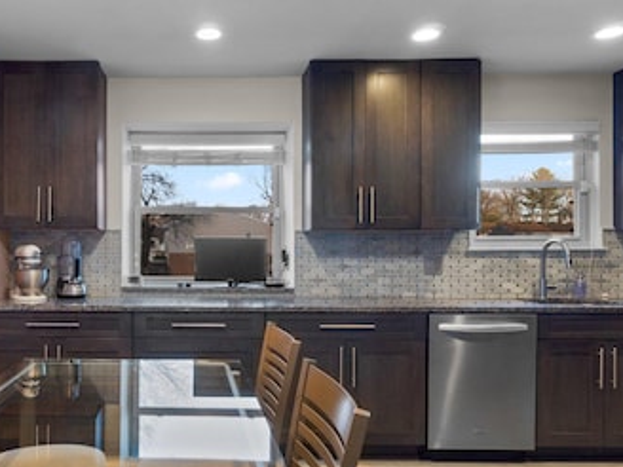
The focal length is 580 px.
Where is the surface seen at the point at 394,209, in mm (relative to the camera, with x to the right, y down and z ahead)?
(493, -142, 3861)

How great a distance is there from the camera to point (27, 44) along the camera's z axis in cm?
326

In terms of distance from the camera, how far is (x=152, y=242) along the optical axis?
4101mm

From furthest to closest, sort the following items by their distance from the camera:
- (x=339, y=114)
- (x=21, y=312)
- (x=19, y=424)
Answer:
(x=339, y=114)
(x=21, y=312)
(x=19, y=424)

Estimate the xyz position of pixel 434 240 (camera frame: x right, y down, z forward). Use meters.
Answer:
(0.81, 0.06, 4.23)

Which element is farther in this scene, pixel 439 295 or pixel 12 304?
pixel 439 295

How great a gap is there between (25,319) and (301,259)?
189cm

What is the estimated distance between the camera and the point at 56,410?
6.16 feet

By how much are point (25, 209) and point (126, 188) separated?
0.75 metres

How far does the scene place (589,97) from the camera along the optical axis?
446 centimetres

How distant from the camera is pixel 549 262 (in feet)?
14.2

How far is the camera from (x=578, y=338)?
368 cm

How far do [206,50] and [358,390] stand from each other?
88.4 inches

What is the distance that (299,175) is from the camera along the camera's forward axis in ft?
13.6

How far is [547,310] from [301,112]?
2003mm

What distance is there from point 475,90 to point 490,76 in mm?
471

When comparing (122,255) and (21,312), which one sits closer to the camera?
(21,312)

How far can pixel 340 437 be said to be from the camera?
1.09 meters

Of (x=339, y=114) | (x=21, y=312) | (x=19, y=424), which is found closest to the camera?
(x=19, y=424)

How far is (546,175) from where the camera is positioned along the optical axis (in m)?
4.46

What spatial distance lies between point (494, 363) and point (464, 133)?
4.70 feet

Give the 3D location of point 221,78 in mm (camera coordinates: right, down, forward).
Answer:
(-657, -1088, 4094)

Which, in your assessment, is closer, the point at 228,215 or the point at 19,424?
the point at 19,424
